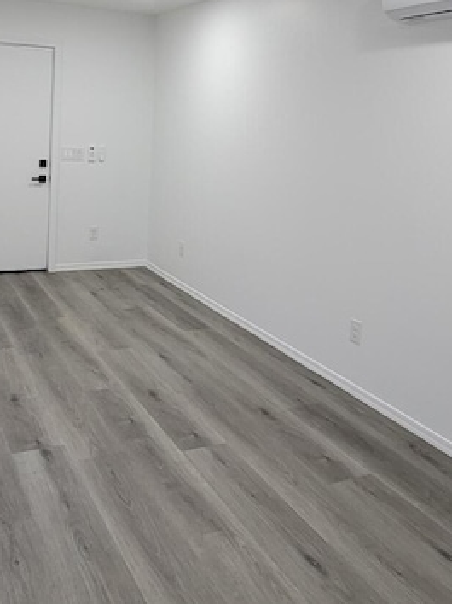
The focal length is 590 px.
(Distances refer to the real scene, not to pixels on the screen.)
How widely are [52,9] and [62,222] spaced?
198 centimetres

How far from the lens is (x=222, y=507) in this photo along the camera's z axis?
2.54 m

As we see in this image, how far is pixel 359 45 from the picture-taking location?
127 inches

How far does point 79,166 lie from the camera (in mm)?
5407

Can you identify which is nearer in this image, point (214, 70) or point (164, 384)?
point (164, 384)

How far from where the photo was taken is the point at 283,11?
12.3 feet

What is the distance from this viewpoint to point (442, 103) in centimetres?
285

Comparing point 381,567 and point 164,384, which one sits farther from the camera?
point 164,384

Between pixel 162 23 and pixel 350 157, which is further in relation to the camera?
pixel 162 23

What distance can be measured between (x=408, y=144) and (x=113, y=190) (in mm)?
3353

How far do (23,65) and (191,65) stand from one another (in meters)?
1.53

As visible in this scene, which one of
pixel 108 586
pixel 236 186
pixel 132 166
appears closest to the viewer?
pixel 108 586

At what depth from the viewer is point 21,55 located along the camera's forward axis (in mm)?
4819

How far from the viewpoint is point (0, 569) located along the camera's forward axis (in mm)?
2105

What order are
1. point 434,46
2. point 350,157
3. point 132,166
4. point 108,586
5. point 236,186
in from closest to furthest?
point 108,586
point 434,46
point 350,157
point 236,186
point 132,166

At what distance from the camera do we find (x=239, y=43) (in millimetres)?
4224

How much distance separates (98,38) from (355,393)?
383 cm

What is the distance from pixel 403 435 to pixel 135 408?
1.38 m

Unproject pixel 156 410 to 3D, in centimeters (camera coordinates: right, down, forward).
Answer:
(-39, 53, 322)

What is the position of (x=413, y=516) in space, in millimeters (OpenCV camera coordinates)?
(733, 816, 2629)

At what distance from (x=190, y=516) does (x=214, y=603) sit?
16.7 inches

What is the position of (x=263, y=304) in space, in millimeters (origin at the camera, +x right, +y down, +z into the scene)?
(248, -29, 4332)

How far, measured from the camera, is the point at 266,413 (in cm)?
332
